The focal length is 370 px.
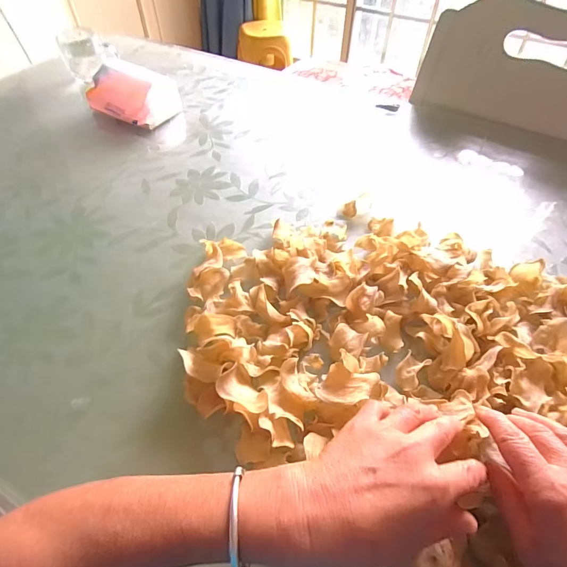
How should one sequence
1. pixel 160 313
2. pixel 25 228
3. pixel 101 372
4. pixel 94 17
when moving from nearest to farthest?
pixel 101 372
pixel 160 313
pixel 25 228
pixel 94 17

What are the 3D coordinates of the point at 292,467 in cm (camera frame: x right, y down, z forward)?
(0.6, 11.7, 23.5)

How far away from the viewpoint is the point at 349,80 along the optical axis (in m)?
1.556

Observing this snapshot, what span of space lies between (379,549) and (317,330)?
20.6 cm

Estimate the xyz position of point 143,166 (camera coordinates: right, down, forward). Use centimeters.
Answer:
(-21.4, -17.9, 56.4)

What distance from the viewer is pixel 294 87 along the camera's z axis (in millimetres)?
743

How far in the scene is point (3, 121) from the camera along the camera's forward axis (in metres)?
0.649

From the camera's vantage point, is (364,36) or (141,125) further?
(364,36)

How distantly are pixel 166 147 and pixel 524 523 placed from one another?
2.048 feet

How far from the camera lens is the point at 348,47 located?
213.3 cm

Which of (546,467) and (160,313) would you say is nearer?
(546,467)

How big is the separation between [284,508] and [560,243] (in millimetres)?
479

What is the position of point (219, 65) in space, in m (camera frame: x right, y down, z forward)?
(-0.137, -0.472, 0.799)

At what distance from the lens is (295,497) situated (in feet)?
0.707

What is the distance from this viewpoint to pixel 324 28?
2257 millimetres

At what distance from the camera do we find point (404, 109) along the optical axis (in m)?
0.708

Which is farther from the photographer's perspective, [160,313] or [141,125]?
[141,125]

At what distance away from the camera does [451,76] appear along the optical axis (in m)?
0.687

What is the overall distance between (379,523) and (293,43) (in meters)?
2.606

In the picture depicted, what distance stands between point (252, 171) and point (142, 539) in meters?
0.481

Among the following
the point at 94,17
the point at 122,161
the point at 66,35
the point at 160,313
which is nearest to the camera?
the point at 160,313

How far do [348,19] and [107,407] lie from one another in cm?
238.6

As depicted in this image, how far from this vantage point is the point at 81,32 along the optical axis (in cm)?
70.2
